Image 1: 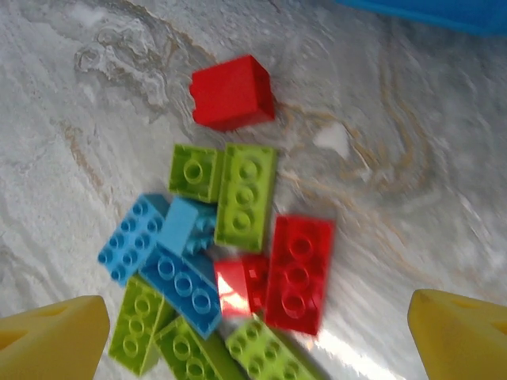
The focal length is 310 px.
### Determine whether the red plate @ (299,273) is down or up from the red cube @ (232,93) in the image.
down

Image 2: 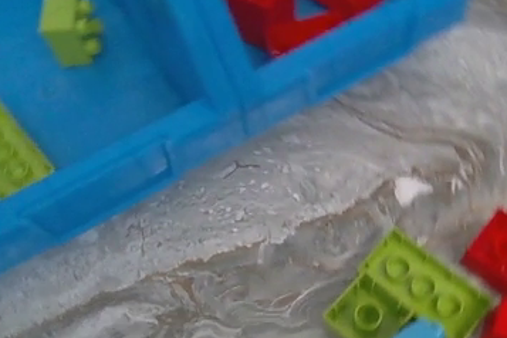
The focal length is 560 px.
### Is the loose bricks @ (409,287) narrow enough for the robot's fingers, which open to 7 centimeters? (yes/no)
yes

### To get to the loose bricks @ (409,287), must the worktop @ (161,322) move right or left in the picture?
right

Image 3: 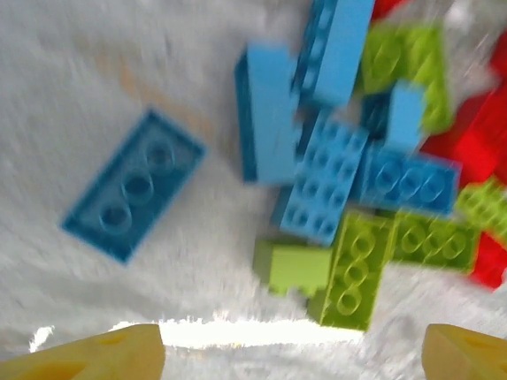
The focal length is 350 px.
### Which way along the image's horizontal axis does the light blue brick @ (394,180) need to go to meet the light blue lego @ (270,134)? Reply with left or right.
left

